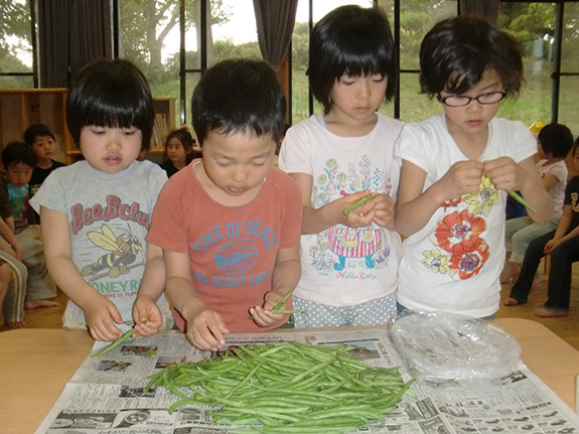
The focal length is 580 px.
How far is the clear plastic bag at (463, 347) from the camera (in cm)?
133.9
